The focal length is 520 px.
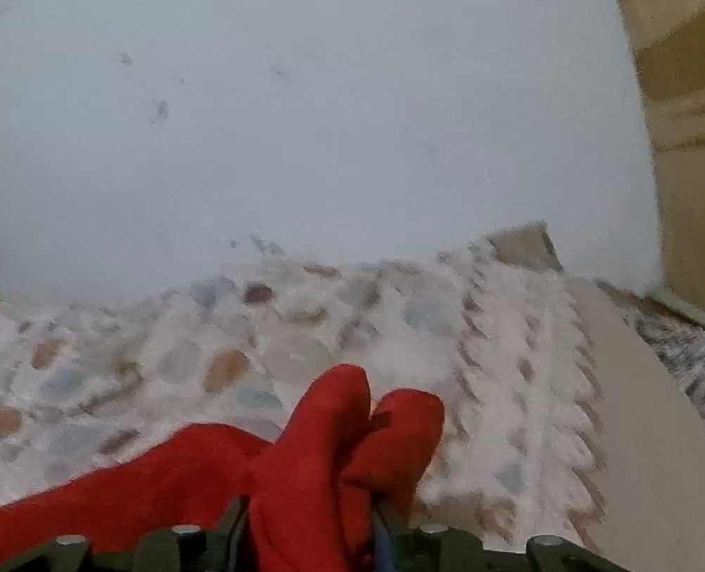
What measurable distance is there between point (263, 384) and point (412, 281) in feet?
0.916

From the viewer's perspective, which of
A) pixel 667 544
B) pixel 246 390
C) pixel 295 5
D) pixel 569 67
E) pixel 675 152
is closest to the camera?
pixel 667 544

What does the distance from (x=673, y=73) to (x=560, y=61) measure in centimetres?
34.9

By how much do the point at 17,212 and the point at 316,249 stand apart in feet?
3.842

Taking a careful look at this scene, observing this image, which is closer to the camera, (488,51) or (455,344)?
(455,344)

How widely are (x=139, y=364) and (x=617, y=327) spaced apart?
565 mm

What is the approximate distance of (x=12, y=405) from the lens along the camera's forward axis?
1.840 ft

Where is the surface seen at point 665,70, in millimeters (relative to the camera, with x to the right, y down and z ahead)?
(738, -542, 1014)

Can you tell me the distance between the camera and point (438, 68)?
133.9cm

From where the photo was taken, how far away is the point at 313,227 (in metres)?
1.484

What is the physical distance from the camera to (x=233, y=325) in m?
0.625

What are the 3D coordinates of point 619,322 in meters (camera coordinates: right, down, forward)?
(0.306, 0.030, 0.549)

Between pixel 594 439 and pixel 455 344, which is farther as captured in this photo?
pixel 455 344

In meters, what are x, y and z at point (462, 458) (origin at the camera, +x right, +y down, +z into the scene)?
(0.082, 0.124, 0.365)

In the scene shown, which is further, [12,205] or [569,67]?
[12,205]

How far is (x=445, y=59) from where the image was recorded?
4.366ft

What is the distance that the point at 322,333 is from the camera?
586 mm

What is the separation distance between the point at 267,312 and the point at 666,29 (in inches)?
42.62

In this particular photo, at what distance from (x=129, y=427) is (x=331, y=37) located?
1248 mm

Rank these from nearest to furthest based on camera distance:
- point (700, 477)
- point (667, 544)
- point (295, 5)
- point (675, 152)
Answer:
point (667, 544) < point (700, 477) < point (675, 152) < point (295, 5)

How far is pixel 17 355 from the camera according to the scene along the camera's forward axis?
66.6 cm

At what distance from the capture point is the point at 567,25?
123.8 centimetres

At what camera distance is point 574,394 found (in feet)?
1.350
